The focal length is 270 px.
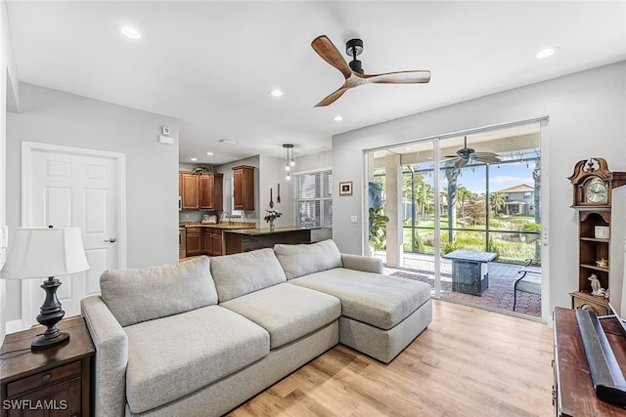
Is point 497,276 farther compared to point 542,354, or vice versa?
point 497,276

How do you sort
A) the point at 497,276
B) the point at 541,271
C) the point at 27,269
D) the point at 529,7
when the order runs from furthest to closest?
the point at 497,276
the point at 541,271
the point at 529,7
the point at 27,269

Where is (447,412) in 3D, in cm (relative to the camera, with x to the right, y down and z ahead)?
(87, 133, 178)

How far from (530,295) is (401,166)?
99.8 inches

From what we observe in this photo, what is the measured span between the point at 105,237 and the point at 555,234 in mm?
5382

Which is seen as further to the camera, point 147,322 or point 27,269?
point 147,322

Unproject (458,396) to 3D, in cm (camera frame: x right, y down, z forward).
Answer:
(102, 133, 192)

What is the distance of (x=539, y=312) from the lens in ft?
10.6

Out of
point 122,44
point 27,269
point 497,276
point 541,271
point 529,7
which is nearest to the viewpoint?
point 27,269

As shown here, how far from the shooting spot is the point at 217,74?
9.34 feet

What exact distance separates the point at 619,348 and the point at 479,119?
2961mm

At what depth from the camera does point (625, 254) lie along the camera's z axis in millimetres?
1199

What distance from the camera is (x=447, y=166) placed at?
396 centimetres

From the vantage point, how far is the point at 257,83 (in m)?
3.06

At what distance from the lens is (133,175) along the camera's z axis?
3742 millimetres

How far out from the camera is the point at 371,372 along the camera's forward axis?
87.0 inches

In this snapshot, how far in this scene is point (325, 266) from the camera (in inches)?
143

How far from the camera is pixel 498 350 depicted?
253 cm

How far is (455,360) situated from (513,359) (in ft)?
1.65

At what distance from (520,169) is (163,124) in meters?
4.87

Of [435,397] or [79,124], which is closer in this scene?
[435,397]

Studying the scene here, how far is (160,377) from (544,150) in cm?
408

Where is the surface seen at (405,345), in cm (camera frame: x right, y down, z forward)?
(87, 128, 256)
